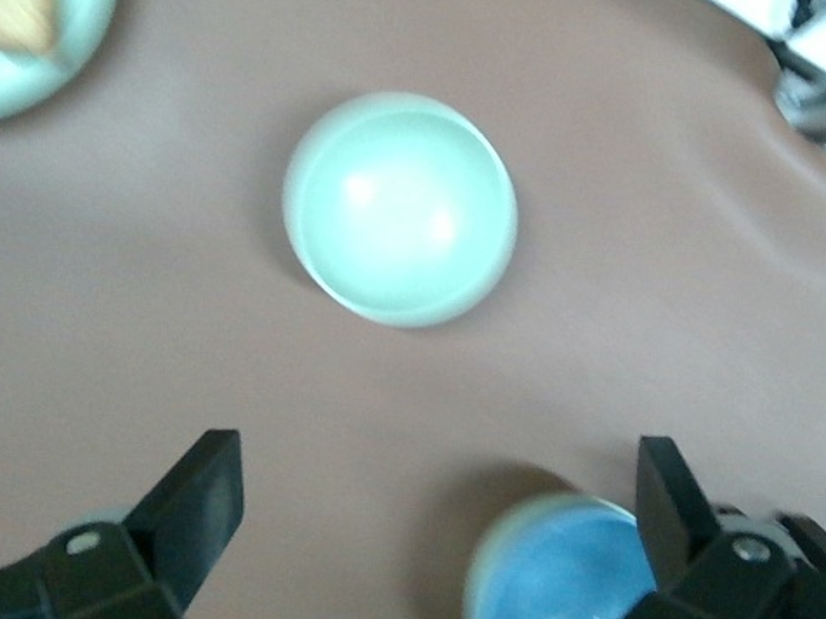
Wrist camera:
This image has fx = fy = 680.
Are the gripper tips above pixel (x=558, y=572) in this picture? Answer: Yes.
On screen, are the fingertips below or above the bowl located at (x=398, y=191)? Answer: Below.
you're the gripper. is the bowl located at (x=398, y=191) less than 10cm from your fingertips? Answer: No.
